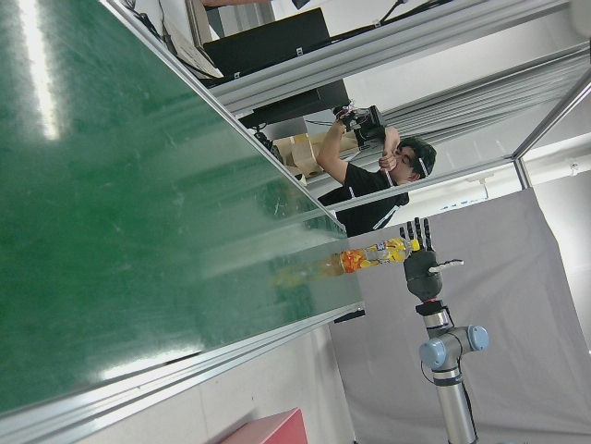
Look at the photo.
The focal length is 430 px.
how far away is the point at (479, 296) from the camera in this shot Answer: 1.64 m
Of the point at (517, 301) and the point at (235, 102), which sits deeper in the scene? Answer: The point at (517, 301)
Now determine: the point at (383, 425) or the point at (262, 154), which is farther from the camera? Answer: The point at (383, 425)
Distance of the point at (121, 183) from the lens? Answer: 0.25 m
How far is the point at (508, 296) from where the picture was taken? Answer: 1.62 m
